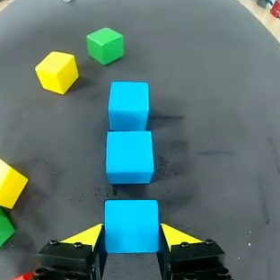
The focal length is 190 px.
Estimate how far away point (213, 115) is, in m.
0.172
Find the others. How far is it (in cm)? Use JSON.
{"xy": [128, 106], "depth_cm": 13.5}
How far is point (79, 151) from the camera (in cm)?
15.1
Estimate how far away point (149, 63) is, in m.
0.196
